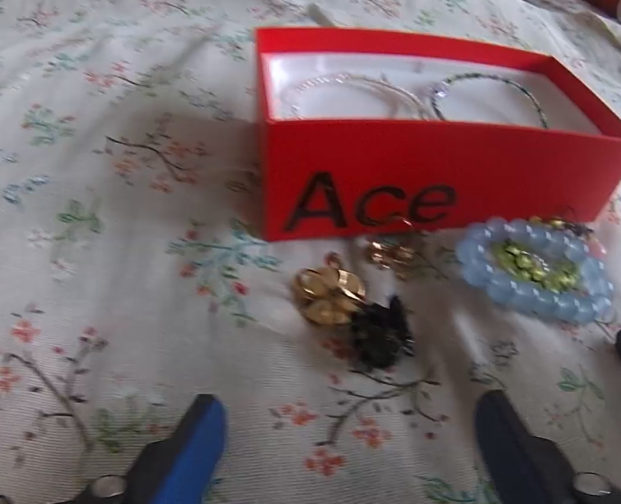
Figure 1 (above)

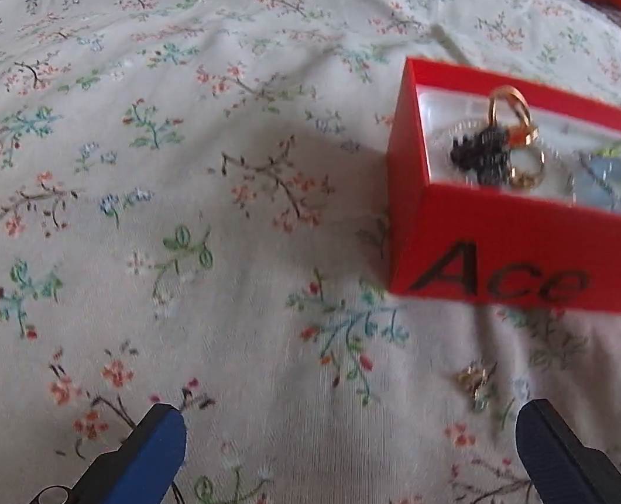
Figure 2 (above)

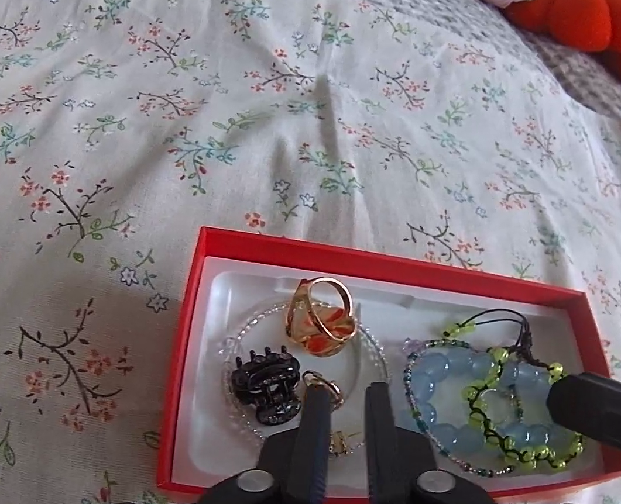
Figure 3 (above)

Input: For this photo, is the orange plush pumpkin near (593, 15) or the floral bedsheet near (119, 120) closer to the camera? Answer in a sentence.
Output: Checking the orange plush pumpkin near (593, 15) against the floral bedsheet near (119, 120), the one with less depth is the floral bedsheet.
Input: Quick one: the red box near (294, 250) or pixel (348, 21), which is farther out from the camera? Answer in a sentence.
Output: Between pixel (348, 21) and the red box near (294, 250), the object deeper in the scene is pixel (348, 21).
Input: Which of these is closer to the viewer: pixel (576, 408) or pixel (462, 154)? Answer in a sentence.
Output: Between pixel (576, 408) and pixel (462, 154), the lens is nearest to pixel (576, 408).
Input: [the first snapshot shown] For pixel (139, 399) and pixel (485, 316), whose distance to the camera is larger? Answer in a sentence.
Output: For pixel (139, 399) versus pixel (485, 316), the deeper object is pixel (485, 316).
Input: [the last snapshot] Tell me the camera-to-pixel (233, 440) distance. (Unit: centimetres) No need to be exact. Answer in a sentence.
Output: The distance between the lens and pixel (233, 440) is 13 cm.
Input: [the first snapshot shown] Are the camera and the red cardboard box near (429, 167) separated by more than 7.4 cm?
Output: yes
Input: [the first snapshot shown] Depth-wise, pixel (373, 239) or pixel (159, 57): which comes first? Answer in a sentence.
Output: Of pixel (159, 57) and pixel (373, 239), the one nearer the lens is pixel (373, 239).
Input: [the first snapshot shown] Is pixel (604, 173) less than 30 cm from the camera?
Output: yes
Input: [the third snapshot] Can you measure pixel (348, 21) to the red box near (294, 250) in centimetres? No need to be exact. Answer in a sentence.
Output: Measured in 3D, the distance from pixel (348, 21) to the red box near (294, 250) is 30 cm.
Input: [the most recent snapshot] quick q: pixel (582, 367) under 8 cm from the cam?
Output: no
